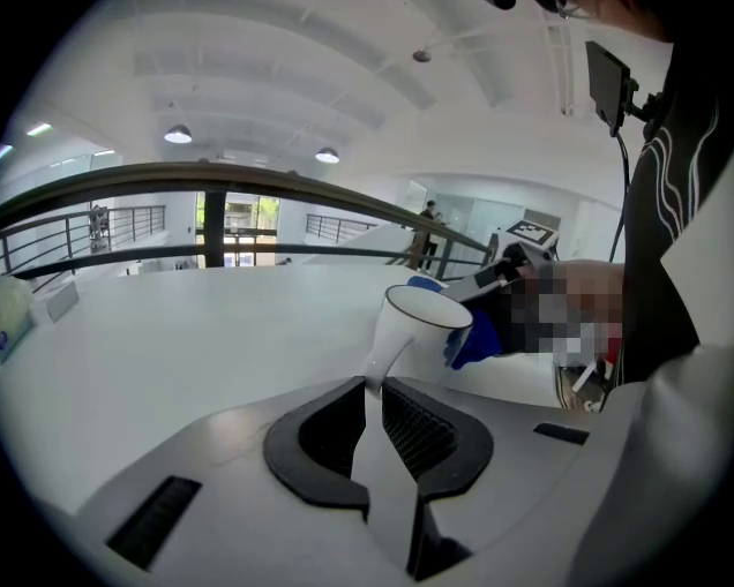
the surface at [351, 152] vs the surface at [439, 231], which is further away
The surface at [351, 152].
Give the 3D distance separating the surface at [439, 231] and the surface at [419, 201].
About 4.55 metres.
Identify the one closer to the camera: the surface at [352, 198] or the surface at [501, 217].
The surface at [352, 198].
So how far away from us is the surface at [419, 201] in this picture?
About 4.91 metres.
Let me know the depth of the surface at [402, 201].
About 4.32 metres.
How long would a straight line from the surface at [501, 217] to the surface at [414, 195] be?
About 2.54 metres.
